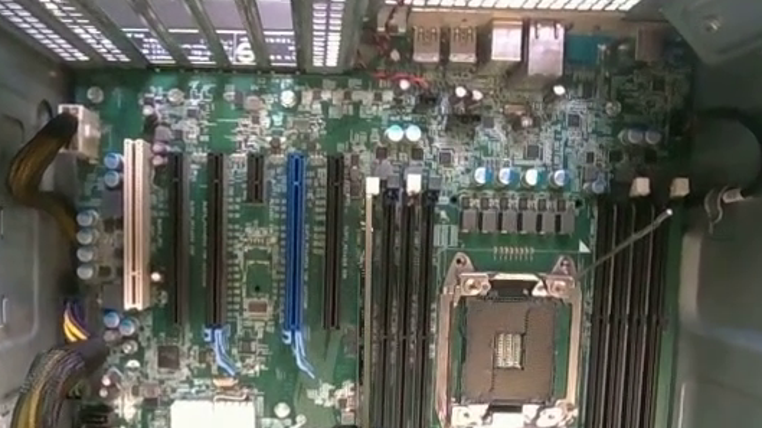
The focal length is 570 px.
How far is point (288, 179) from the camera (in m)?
0.286
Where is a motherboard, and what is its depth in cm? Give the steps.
Pixel: (393, 244)
Edge pixels: (78, 266), (674, 285)
Apparent size = √((674 - 78)² + (285 - 266)²) = 596 px
True size ≈ 31.6 cm
Depth = focal length × true size / apparent size = 570 × 31.6 / 596 = 30.2 cm
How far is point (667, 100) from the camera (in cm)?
29.5
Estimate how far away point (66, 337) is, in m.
0.269
